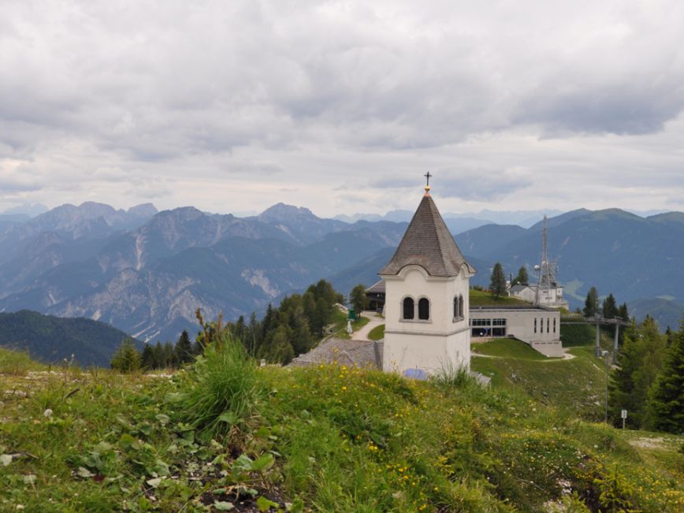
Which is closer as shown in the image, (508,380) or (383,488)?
(383,488)

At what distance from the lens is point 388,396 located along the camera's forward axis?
10644mm

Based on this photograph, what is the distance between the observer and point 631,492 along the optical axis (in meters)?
9.48

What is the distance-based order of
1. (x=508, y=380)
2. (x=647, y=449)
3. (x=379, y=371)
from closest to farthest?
(x=379, y=371) < (x=647, y=449) < (x=508, y=380)

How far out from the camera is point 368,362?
46.4ft

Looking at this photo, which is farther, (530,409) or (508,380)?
(508,380)

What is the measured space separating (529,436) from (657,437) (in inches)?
713

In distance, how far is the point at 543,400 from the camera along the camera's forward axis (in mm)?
67238

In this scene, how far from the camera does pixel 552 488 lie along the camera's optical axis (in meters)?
9.65

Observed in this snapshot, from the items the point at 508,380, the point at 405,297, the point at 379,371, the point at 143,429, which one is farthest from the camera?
the point at 508,380

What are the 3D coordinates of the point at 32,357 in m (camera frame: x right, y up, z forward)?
(-7.22, -2.36, 13.82)

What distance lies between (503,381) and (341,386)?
60023 mm

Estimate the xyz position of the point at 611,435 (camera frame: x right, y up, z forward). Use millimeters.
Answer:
(6107, -4053, 13565)

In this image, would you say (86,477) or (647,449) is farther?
(647,449)

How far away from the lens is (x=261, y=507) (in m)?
6.36

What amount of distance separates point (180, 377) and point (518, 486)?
18.4 feet

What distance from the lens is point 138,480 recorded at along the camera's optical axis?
6416mm

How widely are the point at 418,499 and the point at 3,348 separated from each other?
11.7 metres

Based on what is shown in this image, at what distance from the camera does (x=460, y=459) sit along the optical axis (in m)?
9.34

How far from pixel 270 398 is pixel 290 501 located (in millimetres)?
2292

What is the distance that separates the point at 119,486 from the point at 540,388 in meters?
73.4

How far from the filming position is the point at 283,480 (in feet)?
23.3

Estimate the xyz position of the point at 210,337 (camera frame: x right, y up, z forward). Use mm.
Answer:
(-2072, -1277, 9324)
